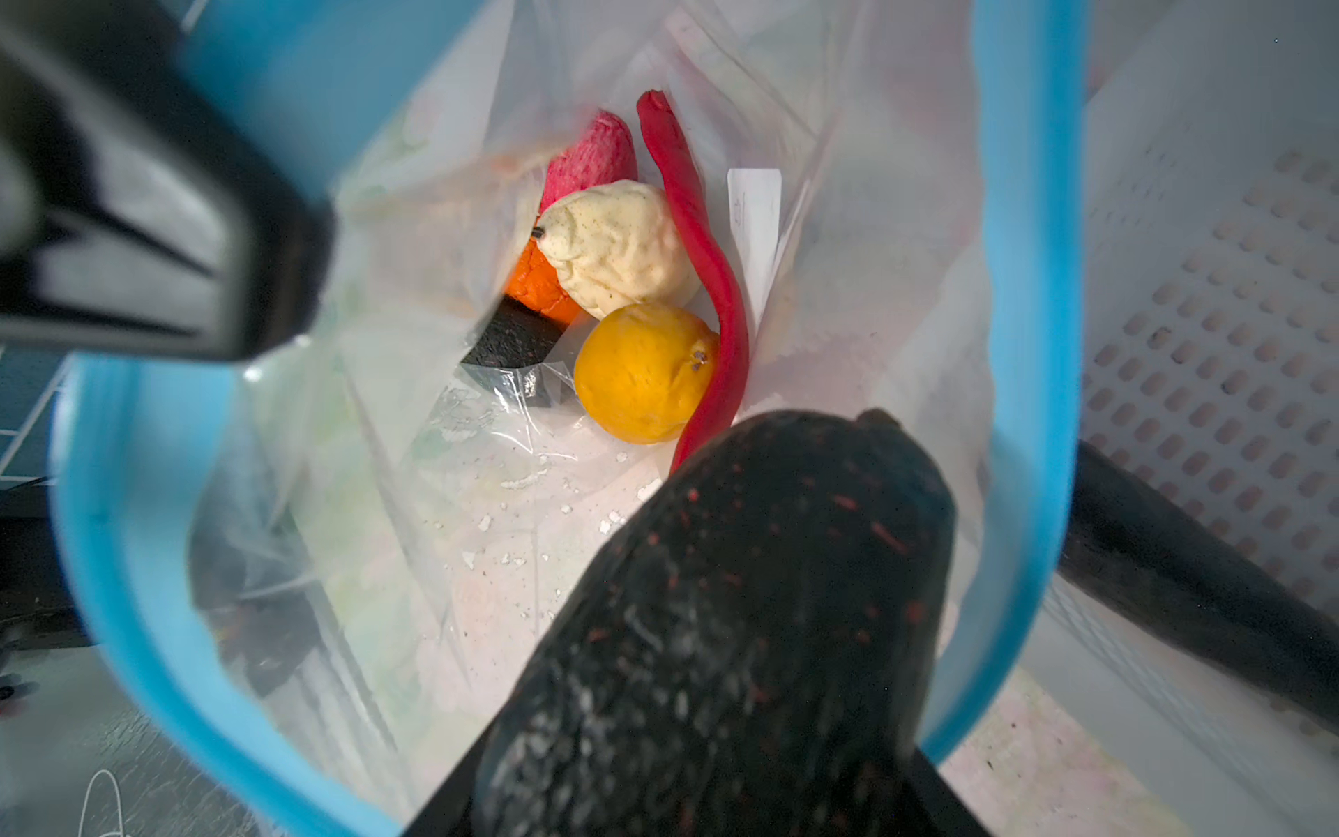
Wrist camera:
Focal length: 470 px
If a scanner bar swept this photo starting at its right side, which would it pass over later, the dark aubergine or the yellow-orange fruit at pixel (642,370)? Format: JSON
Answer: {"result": "the yellow-orange fruit"}
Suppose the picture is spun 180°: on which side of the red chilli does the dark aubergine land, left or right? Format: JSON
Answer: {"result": "left"}
